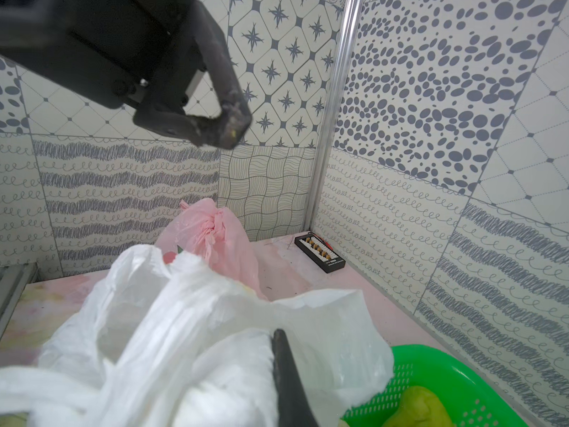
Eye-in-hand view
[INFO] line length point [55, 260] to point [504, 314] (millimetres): 884
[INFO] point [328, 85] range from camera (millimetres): 685
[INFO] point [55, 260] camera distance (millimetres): 490
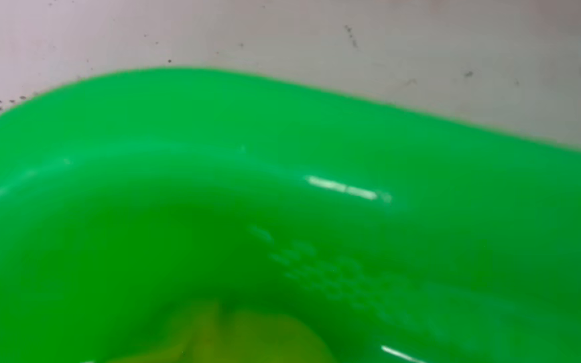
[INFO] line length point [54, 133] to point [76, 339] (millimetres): 52
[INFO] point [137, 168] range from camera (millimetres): 62
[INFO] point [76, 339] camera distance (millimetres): 92
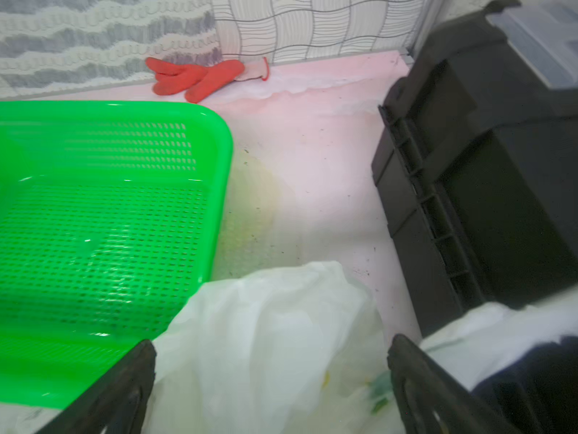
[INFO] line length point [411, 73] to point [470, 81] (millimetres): 66
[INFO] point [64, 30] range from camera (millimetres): 367
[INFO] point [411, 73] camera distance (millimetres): 233
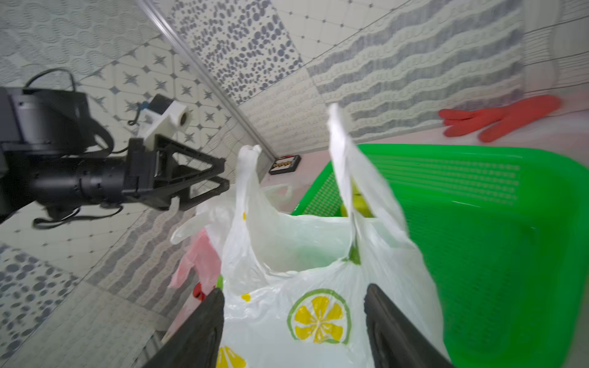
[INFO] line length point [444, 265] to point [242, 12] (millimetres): 697
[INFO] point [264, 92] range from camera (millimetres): 727
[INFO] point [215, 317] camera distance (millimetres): 84
